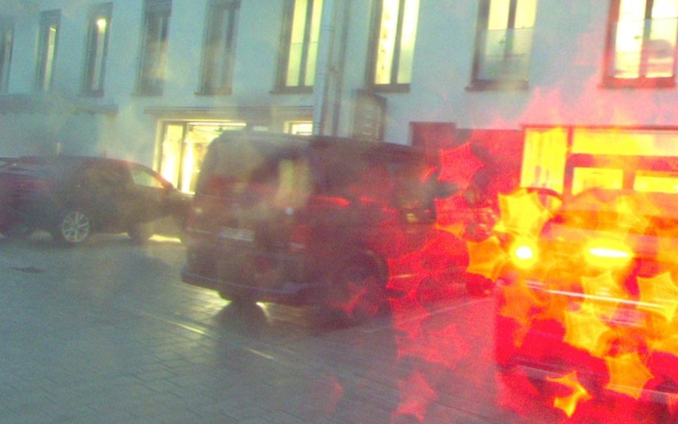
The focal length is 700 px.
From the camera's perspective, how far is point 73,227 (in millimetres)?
12646

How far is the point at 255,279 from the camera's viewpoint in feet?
23.8

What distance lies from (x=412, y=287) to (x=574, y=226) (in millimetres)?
3722

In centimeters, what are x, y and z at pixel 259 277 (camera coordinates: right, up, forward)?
(-79, -65, 726)

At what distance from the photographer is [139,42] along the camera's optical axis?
19114 mm

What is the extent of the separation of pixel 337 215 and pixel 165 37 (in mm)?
13110

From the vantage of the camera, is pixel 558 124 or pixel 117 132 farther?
pixel 117 132

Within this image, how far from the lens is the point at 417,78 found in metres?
13.3

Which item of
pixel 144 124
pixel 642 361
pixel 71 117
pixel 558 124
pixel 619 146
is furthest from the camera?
pixel 71 117

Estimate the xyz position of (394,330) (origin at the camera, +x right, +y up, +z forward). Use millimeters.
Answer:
(600, -1227, 7439)

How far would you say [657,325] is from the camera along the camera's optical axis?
441 centimetres

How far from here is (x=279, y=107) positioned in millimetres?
15480

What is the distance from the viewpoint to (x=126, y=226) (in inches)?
526

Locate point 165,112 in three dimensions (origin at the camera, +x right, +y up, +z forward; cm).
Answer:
(-413, 231, 1786)

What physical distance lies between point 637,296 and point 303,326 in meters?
3.92

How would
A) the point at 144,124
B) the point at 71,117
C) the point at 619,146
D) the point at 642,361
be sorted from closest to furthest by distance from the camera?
the point at 642,361
the point at 619,146
the point at 144,124
the point at 71,117

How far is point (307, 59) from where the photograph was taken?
51.4ft

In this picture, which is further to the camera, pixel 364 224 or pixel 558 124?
pixel 558 124

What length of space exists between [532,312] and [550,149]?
7.30m

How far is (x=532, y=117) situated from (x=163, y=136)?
10153 millimetres

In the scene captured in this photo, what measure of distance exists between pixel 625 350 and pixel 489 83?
8646 mm

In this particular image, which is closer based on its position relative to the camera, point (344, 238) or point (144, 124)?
point (344, 238)

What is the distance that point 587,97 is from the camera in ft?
36.3
